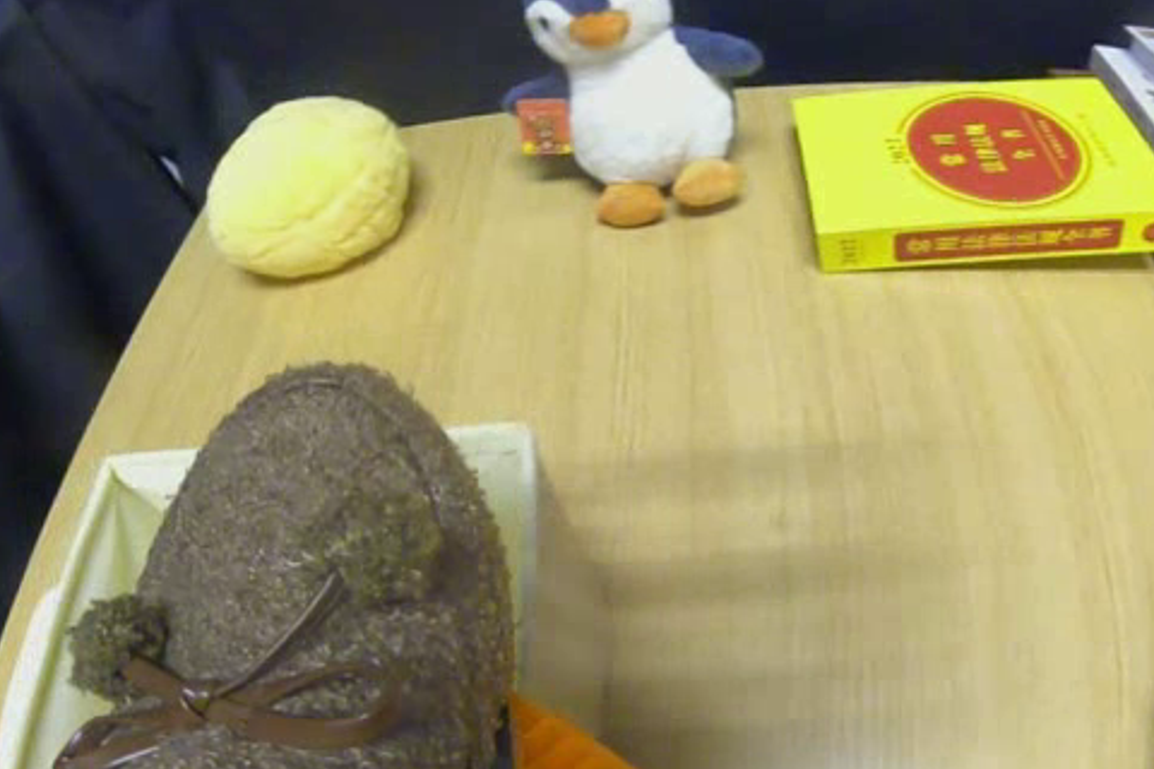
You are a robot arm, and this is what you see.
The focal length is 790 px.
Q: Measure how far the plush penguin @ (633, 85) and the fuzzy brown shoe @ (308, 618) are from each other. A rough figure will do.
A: about 491 mm
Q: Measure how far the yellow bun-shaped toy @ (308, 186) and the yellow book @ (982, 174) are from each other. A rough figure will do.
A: about 470 mm
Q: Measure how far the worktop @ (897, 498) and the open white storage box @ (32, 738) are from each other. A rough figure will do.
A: about 429 mm
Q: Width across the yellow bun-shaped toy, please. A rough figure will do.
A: about 153 mm
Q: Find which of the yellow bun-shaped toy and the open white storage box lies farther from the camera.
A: the yellow bun-shaped toy
